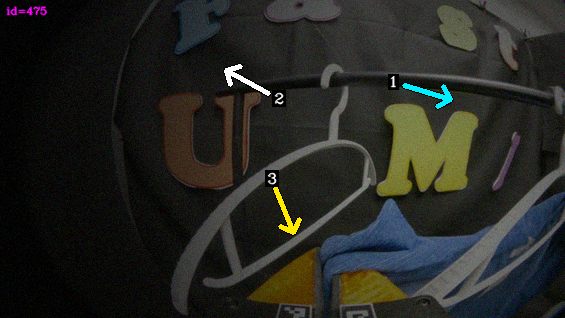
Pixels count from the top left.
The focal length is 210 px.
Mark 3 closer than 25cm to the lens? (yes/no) no
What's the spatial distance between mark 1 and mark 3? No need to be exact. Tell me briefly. Taking depth into account, mark 1 and mark 3 are 65cm apart.
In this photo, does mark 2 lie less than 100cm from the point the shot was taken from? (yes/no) yes
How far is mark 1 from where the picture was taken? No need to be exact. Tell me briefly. From the lens, mark 1 is about 43cm away.
